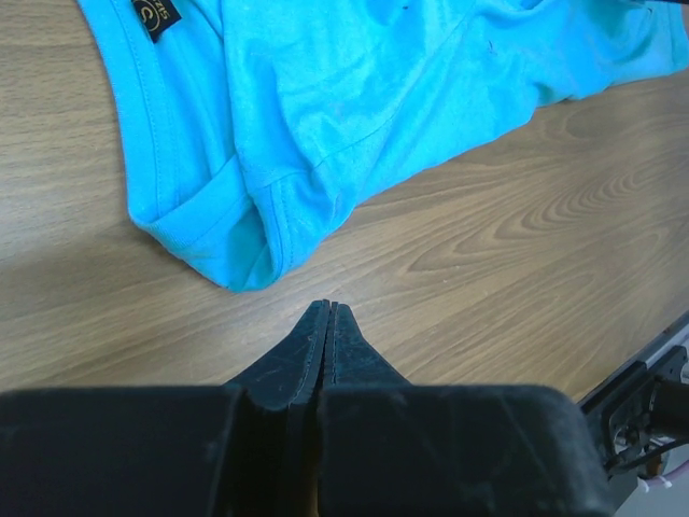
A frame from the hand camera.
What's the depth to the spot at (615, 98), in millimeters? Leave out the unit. 422
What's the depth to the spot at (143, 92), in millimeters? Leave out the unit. 184
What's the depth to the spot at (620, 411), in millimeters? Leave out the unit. 438
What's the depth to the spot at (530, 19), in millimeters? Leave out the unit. 311
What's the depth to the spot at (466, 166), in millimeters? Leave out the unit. 305
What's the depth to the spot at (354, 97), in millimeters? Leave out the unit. 221
